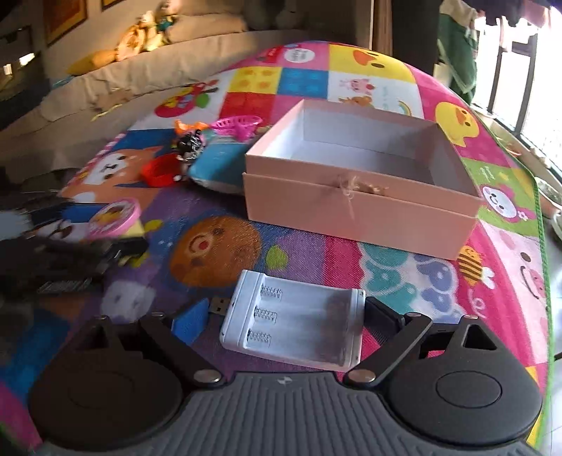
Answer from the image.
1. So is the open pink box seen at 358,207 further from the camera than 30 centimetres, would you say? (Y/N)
N
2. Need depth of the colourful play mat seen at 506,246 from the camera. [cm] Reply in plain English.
It's roughly 23.5 centimetres from the lens.
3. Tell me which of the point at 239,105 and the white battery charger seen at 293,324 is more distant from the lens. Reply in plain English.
The point at 239,105 is farther.
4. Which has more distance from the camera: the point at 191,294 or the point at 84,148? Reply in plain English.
The point at 84,148, it's more distant.
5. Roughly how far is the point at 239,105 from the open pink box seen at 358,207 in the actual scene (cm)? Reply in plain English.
36.1 centimetres or so.
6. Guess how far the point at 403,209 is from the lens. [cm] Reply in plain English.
18.6 centimetres from the camera.
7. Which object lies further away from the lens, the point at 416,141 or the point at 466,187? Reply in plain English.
The point at 416,141 is deeper.
